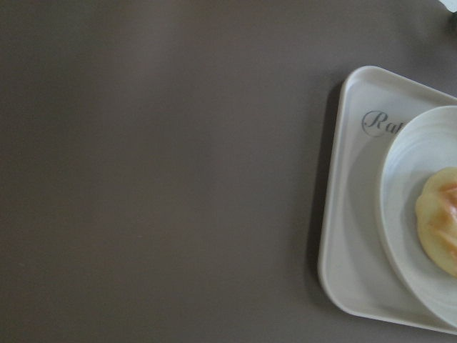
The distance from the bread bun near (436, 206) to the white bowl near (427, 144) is 6.6 centimeters.
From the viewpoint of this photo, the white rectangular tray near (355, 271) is 29.1 centimeters away.
